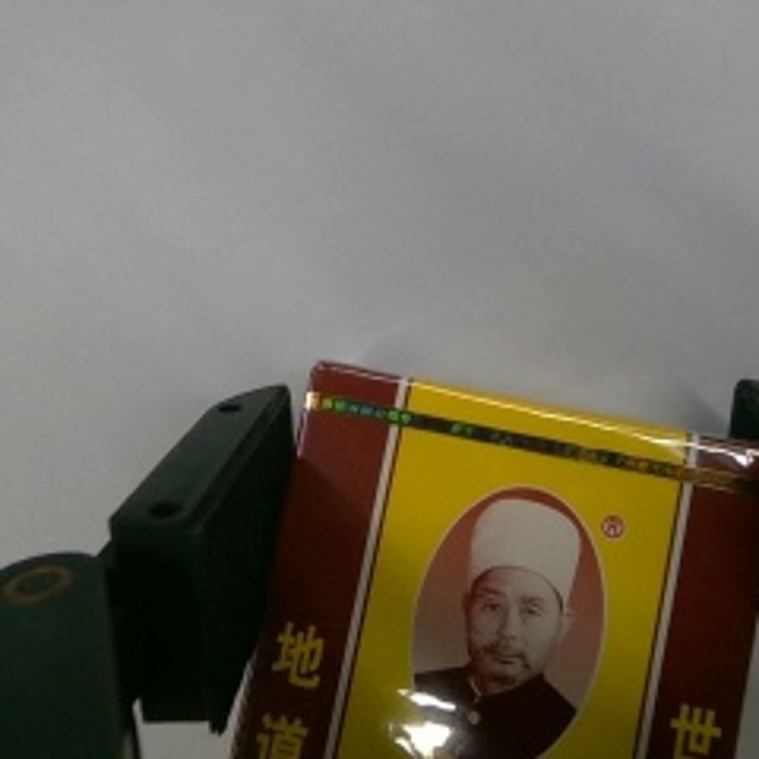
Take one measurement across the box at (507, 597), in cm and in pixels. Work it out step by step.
True size ≈ 4.9 cm
Endpoints: (277, 559), (751, 638)
Apparent size = √((751 - 277)² + (638 - 559)²) = 481 px
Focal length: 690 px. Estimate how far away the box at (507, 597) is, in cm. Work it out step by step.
Distance = focal length × true size / apparent size = 690 × 4.9 / 481 = 7.0 cm
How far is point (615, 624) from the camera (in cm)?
6.9
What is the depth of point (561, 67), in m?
0.112
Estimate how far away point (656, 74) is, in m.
0.112
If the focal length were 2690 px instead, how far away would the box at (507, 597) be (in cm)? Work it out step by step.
Distance = focal length × true size / apparent size = 2690 × 4.9 / 481 = 27.4 cm
